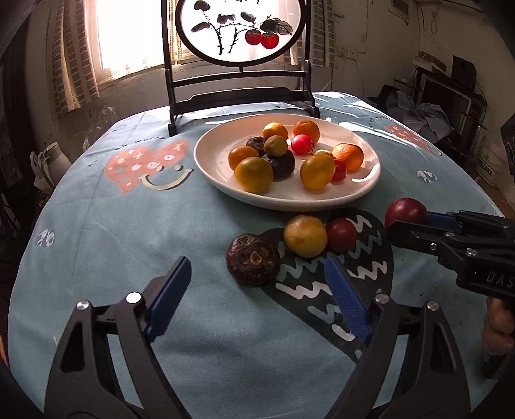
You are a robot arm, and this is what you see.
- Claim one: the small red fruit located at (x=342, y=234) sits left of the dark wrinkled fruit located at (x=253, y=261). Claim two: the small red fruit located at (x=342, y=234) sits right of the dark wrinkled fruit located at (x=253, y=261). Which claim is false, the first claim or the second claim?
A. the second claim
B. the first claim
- B. the first claim
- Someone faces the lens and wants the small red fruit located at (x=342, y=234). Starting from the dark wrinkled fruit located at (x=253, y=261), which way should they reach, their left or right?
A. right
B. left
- B. left
